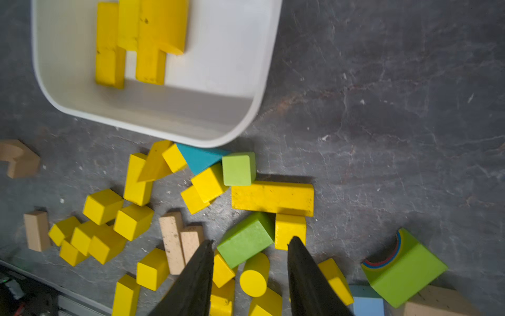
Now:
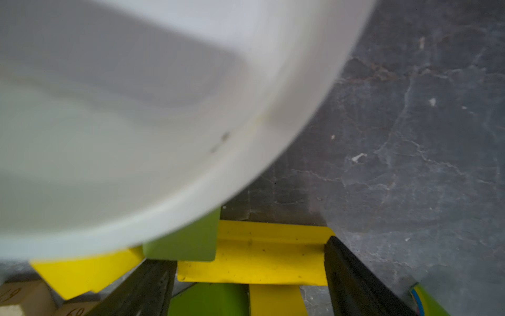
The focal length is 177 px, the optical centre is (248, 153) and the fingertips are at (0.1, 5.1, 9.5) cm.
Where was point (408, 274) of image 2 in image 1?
[390, 218]
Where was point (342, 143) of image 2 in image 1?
[314, 131]
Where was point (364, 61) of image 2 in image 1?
[315, 90]
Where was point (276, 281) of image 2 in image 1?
[287, 211]
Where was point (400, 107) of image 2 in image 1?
[343, 107]
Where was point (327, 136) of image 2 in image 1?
[305, 128]
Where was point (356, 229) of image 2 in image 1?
[337, 182]
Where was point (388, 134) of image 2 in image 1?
[340, 122]
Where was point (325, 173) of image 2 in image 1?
[308, 148]
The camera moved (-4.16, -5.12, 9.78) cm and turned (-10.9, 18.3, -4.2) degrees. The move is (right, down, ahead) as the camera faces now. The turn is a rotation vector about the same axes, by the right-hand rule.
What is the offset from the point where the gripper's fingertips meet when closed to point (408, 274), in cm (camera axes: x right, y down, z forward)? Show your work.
Same point in image 1: (390, 218)
Lens distortion: small
Corrected for the turn = (390, 218) rotated by (10.9, -18.3, 4.2) degrees = (307, 181)
Shift in x = 307 - 408 = -101 px
Pixels from centre = 307 - 248 = 59 px
Depth = (focal length * move right - pixels from centre * move ahead) / shift = (177 * (-4.16) - 59 * 9.78) / (-101) = (-736.32 - 577.02) / (-101) = -1313.34 / (-101) = 13.0 cm
Right of the camera ~ 11.8 cm
Down from the camera ~ 8.3 cm
From the fingertips = (right, down, depth) - fingertips = (11.8, 8.3, 13.0) - (0.1, 5.1, 9.5) = (11.7, 3.2, 3.5) cm
Between the fingers? no
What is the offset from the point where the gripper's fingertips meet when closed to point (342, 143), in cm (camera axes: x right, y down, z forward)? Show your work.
Same point in image 1: (314, 131)
Lens distortion: small
Corrected for the turn = (314, 131) rotated by (10.9, -18.3, 4.2) degrees = (258, 101)
Shift in x = 258 - 342 = -84 px
Pixels from centre = 258 - 248 = 10 px
Depth = (focal length * move right - pixels from centre * move ahead) / shift = (177 * (-4.16) - 10 * 9.78) / (-84) = (-736.32 - 97.8) / (-84) = -834.12 / (-84) = 9.9 cm
Right of the camera = (x - centre x) * depth / focal length = (342 - 248) * 9.9 / 177 = 5.3 cm
Down from the camera = (y - centre y) * depth / focal length = (143 - 153) * 9.9 / 177 = -0.6 cm
From the fingertips = (right, down, depth) - fingertips = (5.3, -0.6, 9.9) - (0.1, 5.1, 9.5) = (5.2, -5.7, 0.4) cm
Between the fingers? no
